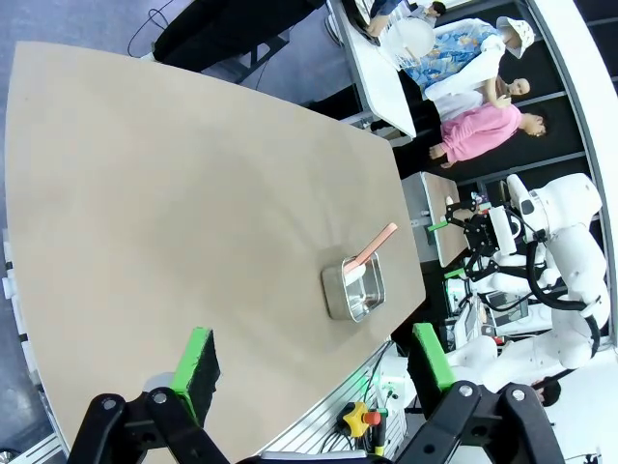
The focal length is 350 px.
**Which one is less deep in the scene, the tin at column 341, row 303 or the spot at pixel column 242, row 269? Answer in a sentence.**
Of the tin at column 341, row 303 and the spot at pixel column 242, row 269, nearest the camera position is the spot at pixel column 242, row 269.

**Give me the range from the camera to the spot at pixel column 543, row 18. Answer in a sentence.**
The estimated depth of the spot at pixel column 543, row 18 from the camera is 3182 mm.

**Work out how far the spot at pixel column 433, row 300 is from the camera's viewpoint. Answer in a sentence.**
Relative to the camera, the spot at pixel column 433, row 300 sits at a depth of 2151 mm.

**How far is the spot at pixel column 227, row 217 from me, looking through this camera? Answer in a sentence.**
The spot at pixel column 227, row 217 is at a depth of 512 mm.

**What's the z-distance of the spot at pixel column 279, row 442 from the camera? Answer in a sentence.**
In camera coordinates, the spot at pixel column 279, row 442 has a depth of 687 mm.

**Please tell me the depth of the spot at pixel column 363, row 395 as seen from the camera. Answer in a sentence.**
In camera coordinates, the spot at pixel column 363, row 395 has a depth of 1016 mm.

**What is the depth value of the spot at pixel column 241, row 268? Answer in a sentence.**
The spot at pixel column 241, row 268 is at a depth of 517 mm.

